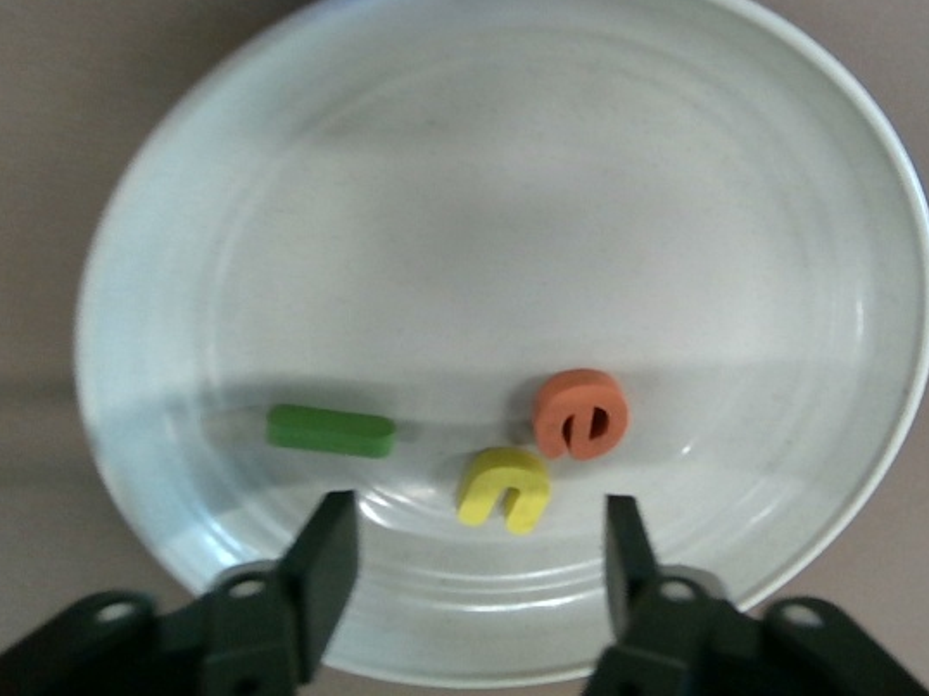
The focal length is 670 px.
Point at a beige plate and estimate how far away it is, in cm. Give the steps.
Location: (491, 178)
Edges: (102, 478), (905, 157)
Span in the image = √((905 − 102)² + (478 − 157)²) = 865 px
Physical span ≈ 19.0 cm
Depth = focal length × physical span ÷ span in the image = 670 × 19.0 ÷ 865 = 14.7 cm
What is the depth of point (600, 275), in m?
0.169
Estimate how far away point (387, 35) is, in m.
0.129
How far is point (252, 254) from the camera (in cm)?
15.4
